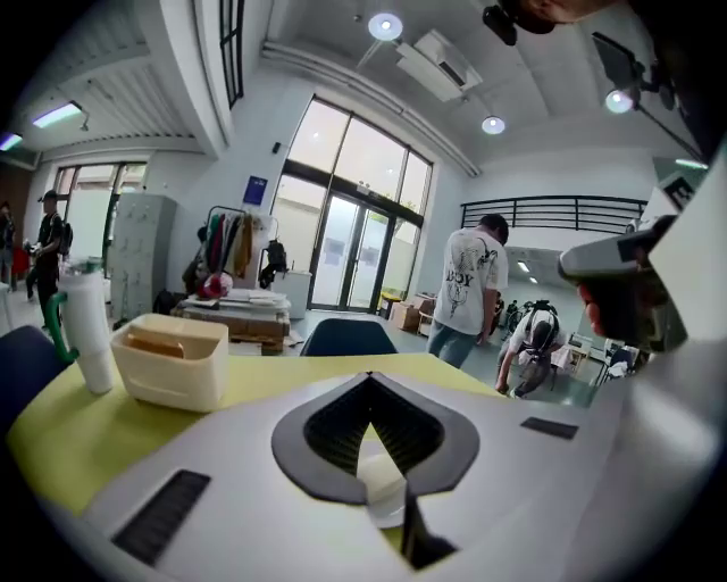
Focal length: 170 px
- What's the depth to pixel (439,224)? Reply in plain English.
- It's 13.9ft away.
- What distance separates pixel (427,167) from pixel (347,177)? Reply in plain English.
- Straight line: 8.5ft.
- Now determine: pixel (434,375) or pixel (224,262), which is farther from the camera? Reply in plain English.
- The more distant is pixel (224,262).
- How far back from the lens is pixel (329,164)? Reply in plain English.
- Maybe 9.6ft.
